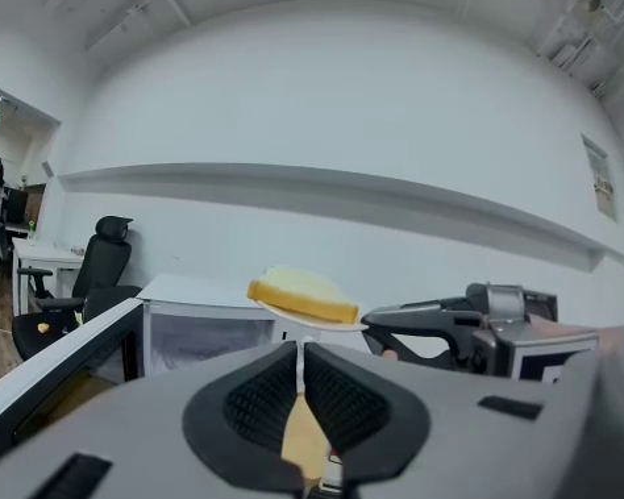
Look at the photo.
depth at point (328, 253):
91 cm
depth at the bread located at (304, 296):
18 cm
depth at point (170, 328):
56 cm
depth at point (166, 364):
41 cm
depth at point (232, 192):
100 cm
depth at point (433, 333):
15 cm
